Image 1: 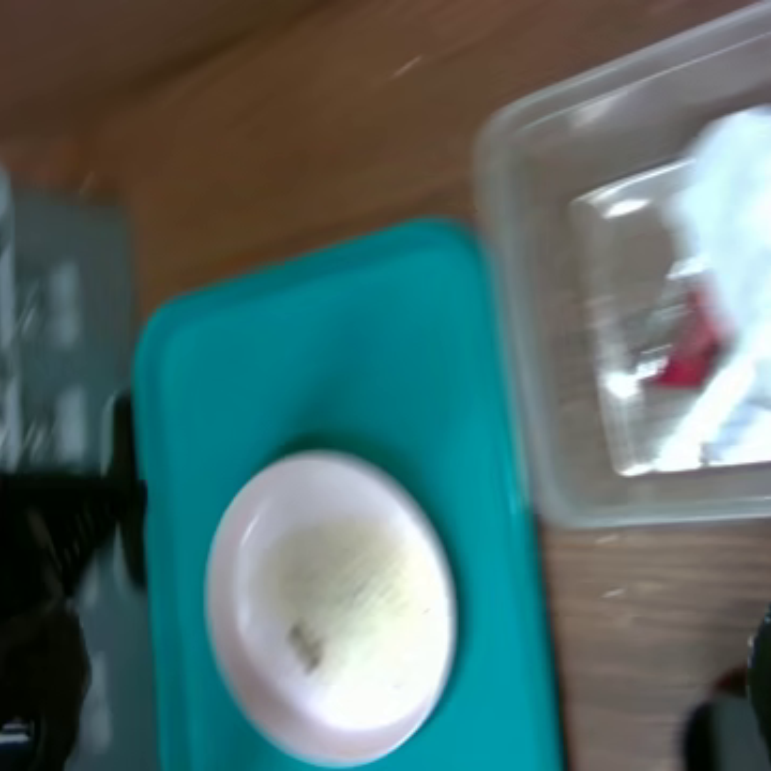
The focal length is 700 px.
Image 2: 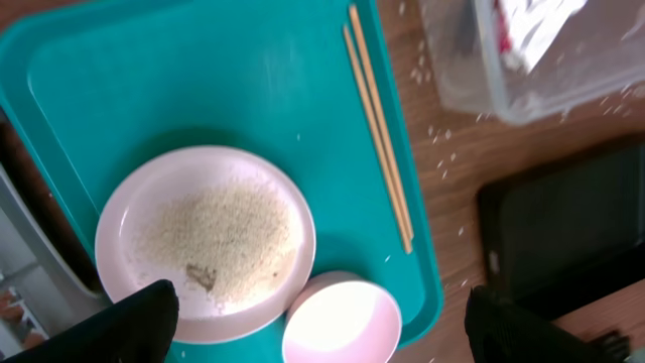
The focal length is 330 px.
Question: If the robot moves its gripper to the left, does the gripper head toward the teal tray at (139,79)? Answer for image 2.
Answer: Yes

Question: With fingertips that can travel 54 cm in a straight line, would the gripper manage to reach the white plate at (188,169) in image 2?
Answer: Yes

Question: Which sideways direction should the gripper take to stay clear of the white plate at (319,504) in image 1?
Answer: Right

